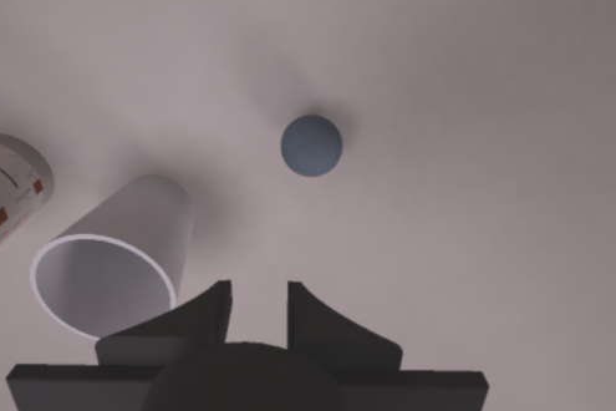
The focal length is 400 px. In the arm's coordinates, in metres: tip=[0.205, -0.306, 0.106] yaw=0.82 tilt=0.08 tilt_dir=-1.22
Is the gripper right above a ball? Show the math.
Ball: pixel (311, 146)
Where the gripper would land: (280, 151)
Offset right in the image ≈ 0.021 m
Offset up in the image ≈ 0.021 m
Image right, in the arm's axes = (cos(yaw), sin(yaw)) = (cos(0.82), sin(0.82)) = (0.682, 0.731)
Image up, in the arm's axes = (-sin(yaw), cos(yaw)) = (-0.731, 0.682)
Move = offset right * image right + offset up * image up = 0.021 * (0.682, 0.731) + 0.021 * (-0.731, 0.682) = (-0.001, 0.030) m
New position = tip + move = (0.205, -0.306) + (-0.001, 0.030) = (0.204, -0.276) m
Length of the move = sqrt((-0.001)^2 + 0.030^2) = 0.030 m
Lined up (within 0.02 m)? 0.030 >= 0.02, so no
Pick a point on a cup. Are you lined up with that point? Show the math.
Cup: pixel (112, 273)
Where the gripper would land: (280, 151)
Offset right in the image ≈ -0.113 m
Offset up in the image ≈ -0.075 m
Image right, in the arm's axes = (cos(yaw), sin(yaw)) = (cos(0.82), sin(0.82)) = (0.682, 0.731)
Image up, in the arm's axes = (-sin(yaw), cos(yaw)) = (-0.731, 0.682)
Move = offset right * image right + offset up * image up = -0.113 * (0.682, 0.731) + (-0.075) * (-0.731, 0.682) = (-0.022, -0.134) m
New position = tip + move = (0.205, -0.306) + (-0.022, -0.134) = (0.183, -0.440) m
Length of the move = sqrt((-0.022)^2 + (-0.134)^2) = 0.136 m
Lined up (within 0.02 m)? 0.136 >= 0.02, so no
